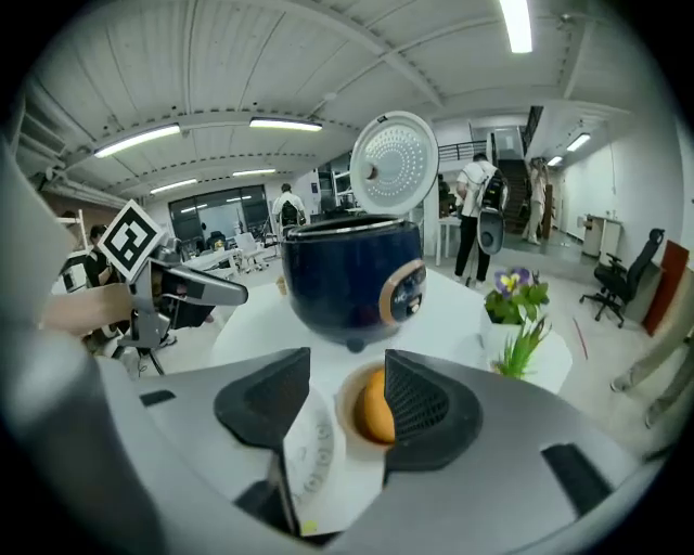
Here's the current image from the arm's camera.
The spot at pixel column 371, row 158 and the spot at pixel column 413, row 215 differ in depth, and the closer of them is the spot at pixel column 371, row 158.
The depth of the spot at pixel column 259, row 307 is 0.484 metres.
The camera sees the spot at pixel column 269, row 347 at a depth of 0.319 metres.
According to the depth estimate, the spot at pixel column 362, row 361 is 0.270 metres from the camera.
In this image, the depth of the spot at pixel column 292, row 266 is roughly 0.249 metres.
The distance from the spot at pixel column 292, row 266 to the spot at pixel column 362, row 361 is 0.205 metres.
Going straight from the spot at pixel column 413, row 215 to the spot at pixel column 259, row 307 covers 2.790 metres.
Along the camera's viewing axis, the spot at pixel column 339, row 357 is 0.286 metres out.
